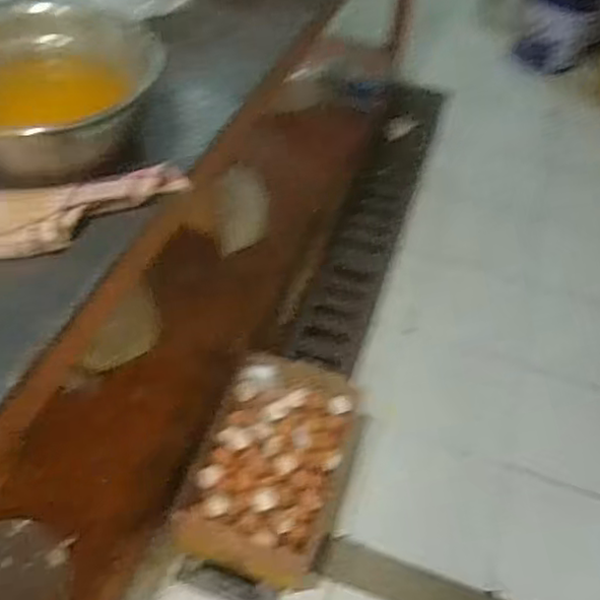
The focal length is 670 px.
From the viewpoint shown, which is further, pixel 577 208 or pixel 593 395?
pixel 577 208

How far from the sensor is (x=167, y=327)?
1.737 m

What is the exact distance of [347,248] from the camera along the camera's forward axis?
2036 millimetres

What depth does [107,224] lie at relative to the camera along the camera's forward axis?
33.44 inches

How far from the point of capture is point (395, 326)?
1823mm

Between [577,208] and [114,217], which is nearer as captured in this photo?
[114,217]

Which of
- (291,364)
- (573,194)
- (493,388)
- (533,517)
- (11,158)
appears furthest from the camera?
(573,194)

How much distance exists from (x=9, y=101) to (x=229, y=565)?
972 mm

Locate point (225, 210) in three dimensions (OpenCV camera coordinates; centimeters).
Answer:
(-20.5, -24.7, 184.2)

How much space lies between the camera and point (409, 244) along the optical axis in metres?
2.102

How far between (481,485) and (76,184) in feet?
3.710

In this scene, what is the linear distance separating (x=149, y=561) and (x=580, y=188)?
1.885 meters

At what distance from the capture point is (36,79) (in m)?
1.027

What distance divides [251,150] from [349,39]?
2.804 feet

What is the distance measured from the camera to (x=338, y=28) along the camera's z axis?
7.862 ft

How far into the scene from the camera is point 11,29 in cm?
96.6

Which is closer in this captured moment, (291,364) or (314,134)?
(291,364)

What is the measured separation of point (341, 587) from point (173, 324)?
30.01 inches

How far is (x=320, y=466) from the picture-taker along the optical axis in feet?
4.709

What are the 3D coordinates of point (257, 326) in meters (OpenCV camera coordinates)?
(-0.122, 0.074, 1.913)

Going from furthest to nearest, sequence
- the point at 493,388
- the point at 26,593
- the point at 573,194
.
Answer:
the point at 573,194 > the point at 493,388 > the point at 26,593

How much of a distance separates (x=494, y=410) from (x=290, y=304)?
0.647m

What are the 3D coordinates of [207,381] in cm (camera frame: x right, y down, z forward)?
(-25.0, 21.9, 181.7)
